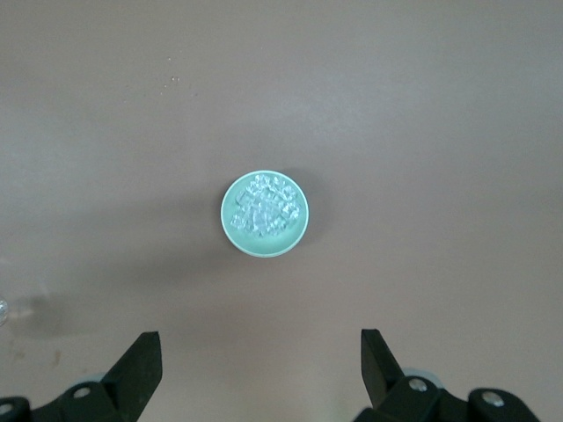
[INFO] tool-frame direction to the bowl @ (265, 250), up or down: down
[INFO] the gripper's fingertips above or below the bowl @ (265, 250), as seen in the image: below
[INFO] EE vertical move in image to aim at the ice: up
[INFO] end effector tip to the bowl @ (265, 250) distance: 37.6 cm
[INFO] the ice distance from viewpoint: 54.0 cm
